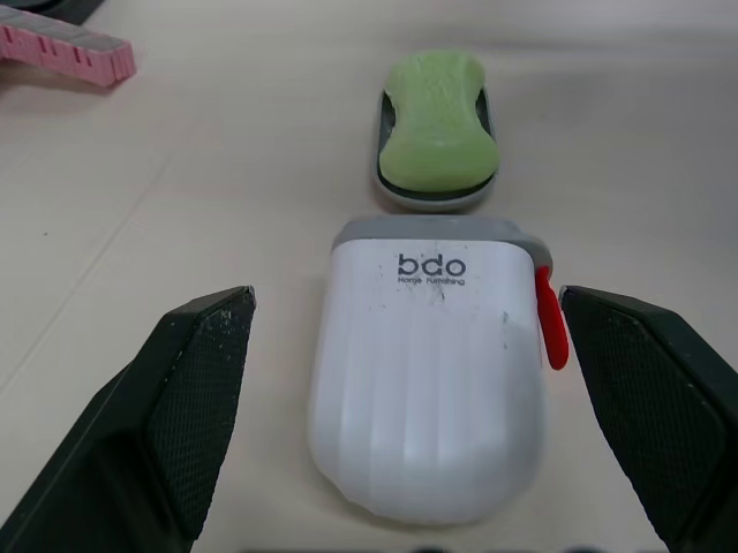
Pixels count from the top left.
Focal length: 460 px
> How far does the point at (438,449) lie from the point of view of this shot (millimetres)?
108 millimetres
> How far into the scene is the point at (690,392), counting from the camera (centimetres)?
6.3 centimetres
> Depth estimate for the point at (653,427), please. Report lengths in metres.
0.070 metres
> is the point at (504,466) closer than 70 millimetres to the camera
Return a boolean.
false
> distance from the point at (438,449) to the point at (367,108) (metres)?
0.193 metres
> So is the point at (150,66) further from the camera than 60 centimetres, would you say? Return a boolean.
false
